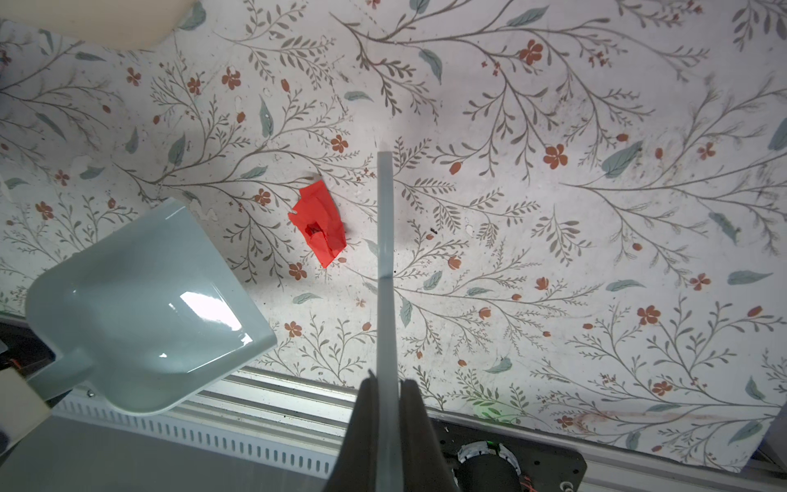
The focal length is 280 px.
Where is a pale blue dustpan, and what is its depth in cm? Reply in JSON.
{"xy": [139, 306], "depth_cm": 21.8}
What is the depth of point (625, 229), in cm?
23.2
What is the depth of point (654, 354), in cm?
25.7
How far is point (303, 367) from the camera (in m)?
0.31
